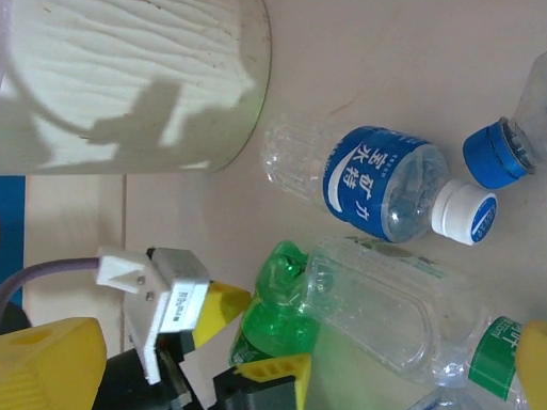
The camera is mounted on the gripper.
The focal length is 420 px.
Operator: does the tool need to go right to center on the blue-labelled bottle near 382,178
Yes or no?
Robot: Yes.
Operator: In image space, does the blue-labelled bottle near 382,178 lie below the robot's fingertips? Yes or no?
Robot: No.
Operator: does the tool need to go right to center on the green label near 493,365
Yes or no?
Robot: Yes.
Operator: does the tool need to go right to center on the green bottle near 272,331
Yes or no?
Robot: No.
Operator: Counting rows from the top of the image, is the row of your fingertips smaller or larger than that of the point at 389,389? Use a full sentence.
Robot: The row number is smaller for the fingertips.
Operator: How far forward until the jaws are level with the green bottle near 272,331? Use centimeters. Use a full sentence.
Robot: Only counting the approach direction, the green bottle near 272,331 is forward of the fingertip plane by 15 centimeters.
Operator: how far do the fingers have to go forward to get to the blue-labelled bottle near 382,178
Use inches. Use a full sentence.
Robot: Moving straight along its axis, the tool tip reaches the level of the blue-labelled bottle near 382,178 after 5 inches.
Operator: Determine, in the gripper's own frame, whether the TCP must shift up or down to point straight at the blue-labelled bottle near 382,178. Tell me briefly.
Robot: Move the gripper down.
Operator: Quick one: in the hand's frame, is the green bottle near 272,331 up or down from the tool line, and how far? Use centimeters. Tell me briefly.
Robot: Move 15 centimeters down.
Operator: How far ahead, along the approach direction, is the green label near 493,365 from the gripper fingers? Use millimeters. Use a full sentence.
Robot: Only counting the approach direction, the green label near 493,365 is forward of the fingertip plane by 66 millimeters.
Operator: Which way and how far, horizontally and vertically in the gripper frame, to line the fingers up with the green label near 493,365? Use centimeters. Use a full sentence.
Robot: It's 8 centimeters right and 8 centimeters down in the gripper's frame.
